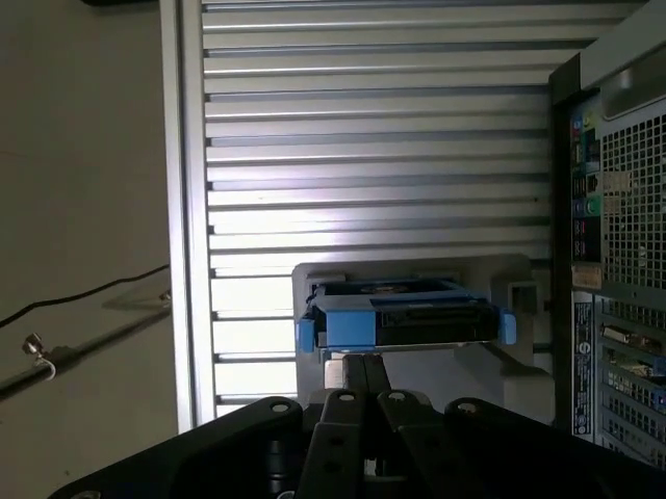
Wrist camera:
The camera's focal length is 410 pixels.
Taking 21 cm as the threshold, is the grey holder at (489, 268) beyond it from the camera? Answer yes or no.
yes
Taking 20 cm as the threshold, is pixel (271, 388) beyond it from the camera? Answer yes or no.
yes
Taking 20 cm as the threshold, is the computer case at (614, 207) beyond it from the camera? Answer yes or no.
yes
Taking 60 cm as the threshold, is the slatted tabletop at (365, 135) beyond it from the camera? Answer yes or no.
no
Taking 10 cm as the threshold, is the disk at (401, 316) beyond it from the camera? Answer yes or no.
yes
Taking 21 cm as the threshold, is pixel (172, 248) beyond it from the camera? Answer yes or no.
yes
